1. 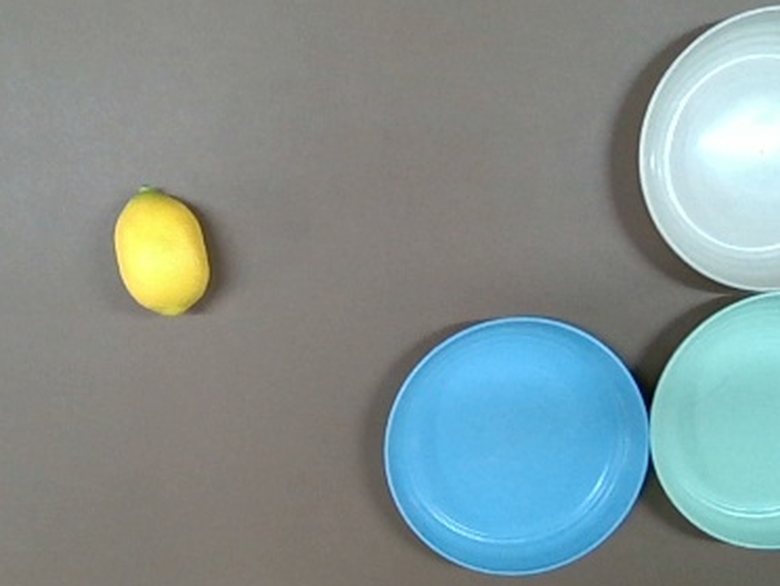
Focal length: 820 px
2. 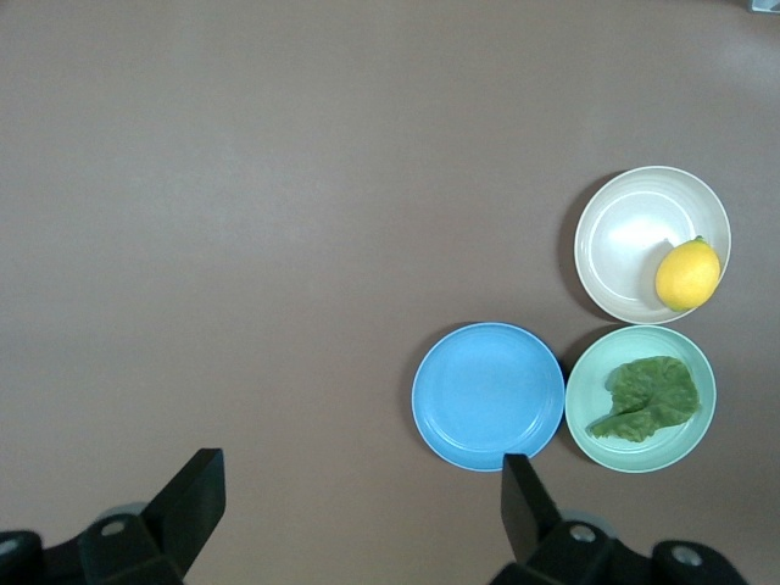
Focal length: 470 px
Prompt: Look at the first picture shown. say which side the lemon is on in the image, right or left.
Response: left

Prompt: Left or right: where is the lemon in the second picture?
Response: right

